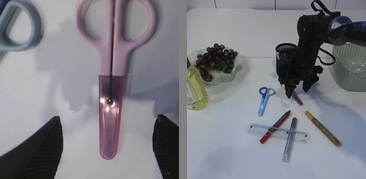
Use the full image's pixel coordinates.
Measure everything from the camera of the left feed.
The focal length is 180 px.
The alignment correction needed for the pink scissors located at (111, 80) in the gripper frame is 0.4cm right and 2.1cm up.
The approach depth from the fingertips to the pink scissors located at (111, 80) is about 1.9cm.
